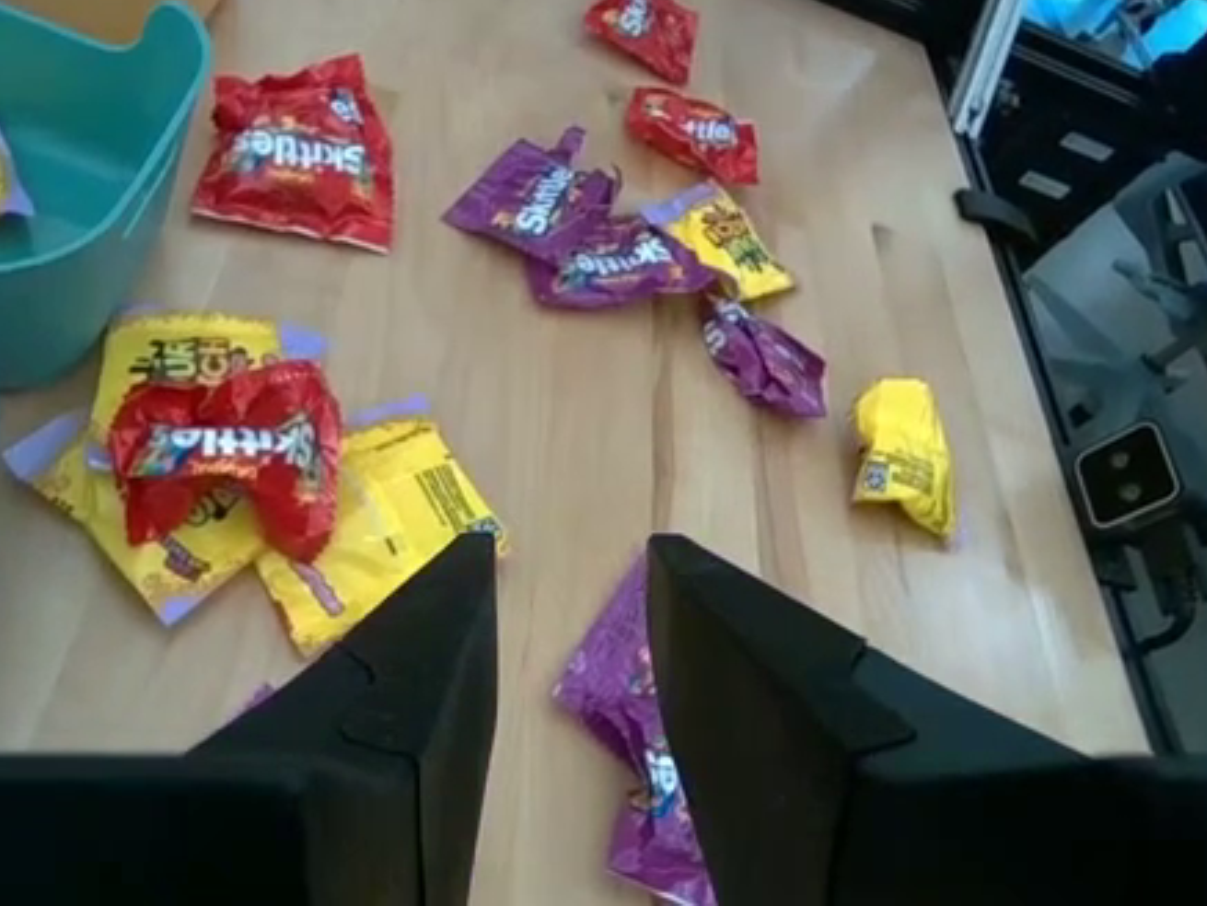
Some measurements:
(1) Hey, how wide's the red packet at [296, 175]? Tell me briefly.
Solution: I'd say 7.4 centimetres.
